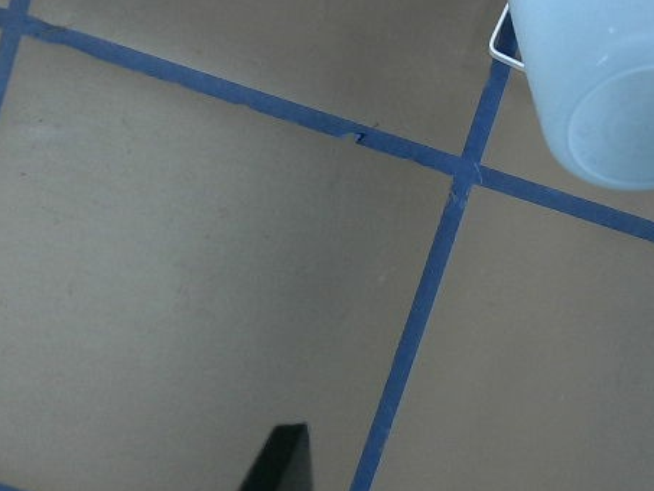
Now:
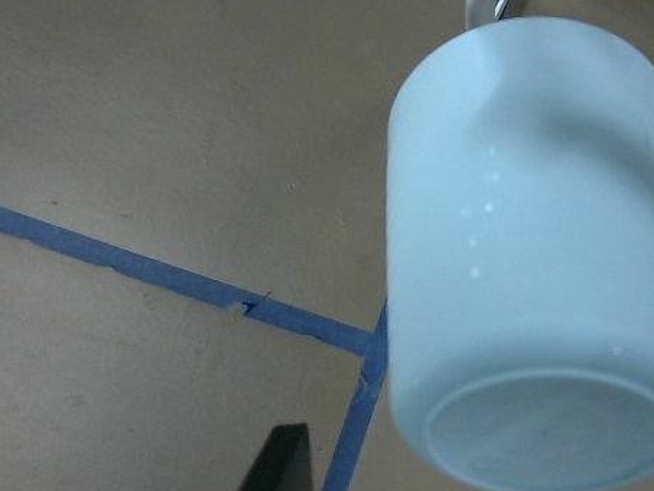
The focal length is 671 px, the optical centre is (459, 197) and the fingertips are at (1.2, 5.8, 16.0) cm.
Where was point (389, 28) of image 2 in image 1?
out of view
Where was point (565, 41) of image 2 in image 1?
out of view
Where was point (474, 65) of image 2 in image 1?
out of view
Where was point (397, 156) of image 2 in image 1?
out of view
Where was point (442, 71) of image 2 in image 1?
out of view
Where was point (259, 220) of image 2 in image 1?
[366, 65]
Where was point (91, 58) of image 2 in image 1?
out of view
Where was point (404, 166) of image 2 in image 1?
out of view
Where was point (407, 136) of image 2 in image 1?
out of view
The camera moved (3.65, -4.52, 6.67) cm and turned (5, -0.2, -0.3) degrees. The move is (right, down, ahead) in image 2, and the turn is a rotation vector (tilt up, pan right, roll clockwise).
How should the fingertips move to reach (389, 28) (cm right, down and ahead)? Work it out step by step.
In image 1: out of view, so can't triangulate
Estimated depth ~ 26.8 cm
Right of the camera = (x - centre x) * depth / focal length = (389 - 459) * 26.8 / 671 = -2.8 cm
Down from the camera = (y - centre y) * depth / focal length = (28 - 197) * 26.8 / 671 = -6.7 cm
From the fingertips = (right, down, depth) - fingertips = (-2.8, -6.7, 26.8) - (1.2, 5.8, 16.0) = (-4.0, -12.5, 10.8) cm
Is that point where the fingertips would close? no
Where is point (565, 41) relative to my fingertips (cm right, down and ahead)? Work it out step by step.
In image 1: out of view, so can't triangulate
Estimated depth ~ 14.5 cm
Right of the camera = (x - centre x) * depth / focal length = (565 - 459) * 14.5 / 671 = 2.3 cm
Down from the camera = (y - centre y) * depth / focal length = (41 - 197) * 14.5 / 671 = -3.4 cm
From the fingertips = (right, down, depth) - fingertips = (2.3, -3.4, 14.5) - (1.2, 5.8, 16.0) = (1.1, -9.2, -1.5) cm
Is that point where the fingertips would close? no
